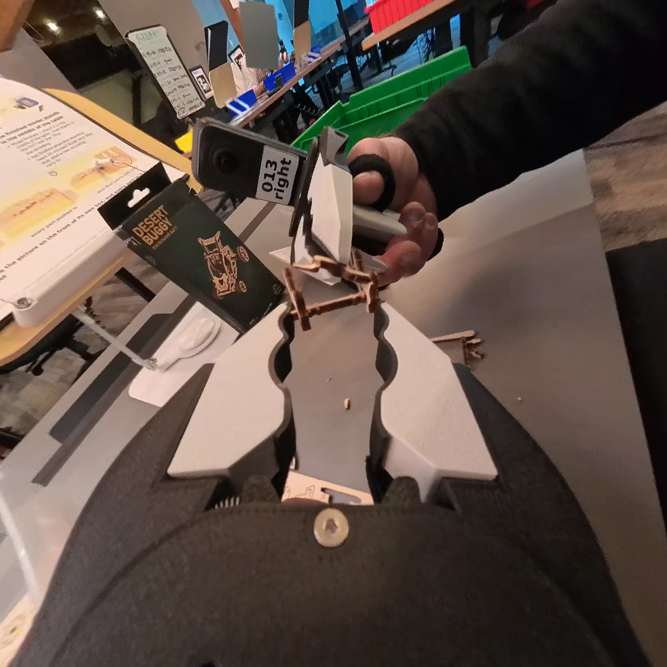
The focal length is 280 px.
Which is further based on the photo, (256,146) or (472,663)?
(256,146)

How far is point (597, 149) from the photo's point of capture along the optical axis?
1362 mm

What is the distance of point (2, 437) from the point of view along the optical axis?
1.36 m

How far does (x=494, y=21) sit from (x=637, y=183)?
177.1 centimetres

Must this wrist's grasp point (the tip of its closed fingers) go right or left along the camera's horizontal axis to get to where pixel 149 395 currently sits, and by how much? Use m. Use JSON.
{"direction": "left", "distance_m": 0.257}

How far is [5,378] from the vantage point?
112.44 inches

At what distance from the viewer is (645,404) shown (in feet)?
0.56

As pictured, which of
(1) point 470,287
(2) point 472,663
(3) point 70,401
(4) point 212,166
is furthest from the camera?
(3) point 70,401

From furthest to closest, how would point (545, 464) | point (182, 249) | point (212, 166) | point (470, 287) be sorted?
point (182, 249) > point (470, 287) > point (212, 166) > point (545, 464)

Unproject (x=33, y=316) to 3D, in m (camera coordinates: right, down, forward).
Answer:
(-0.267, -0.015, 0.249)

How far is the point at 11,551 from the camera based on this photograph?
0.31 m

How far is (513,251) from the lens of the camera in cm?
28.6

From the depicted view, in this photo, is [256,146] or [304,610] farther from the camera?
[256,146]

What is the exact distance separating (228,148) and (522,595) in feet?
0.85

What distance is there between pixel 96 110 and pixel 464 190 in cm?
47.2

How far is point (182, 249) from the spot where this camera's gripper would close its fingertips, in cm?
24.5

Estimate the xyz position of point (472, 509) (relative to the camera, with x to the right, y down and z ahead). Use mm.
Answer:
(27, 35, 55)

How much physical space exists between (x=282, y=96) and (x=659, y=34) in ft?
10.65

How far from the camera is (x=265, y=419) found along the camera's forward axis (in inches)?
2.89

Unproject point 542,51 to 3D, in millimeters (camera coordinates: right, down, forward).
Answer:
(153, -206, 204)

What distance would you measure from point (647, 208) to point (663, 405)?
141.3cm

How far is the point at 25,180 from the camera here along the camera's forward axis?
30.1cm

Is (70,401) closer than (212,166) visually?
No

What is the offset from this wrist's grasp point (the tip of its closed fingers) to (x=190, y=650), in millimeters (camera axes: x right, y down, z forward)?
(-19, 58, -114)

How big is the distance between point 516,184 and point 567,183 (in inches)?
2.07

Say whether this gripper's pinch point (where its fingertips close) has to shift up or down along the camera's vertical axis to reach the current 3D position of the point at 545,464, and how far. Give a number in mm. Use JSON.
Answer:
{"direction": "down", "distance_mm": 45}

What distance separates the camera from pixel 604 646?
40 mm
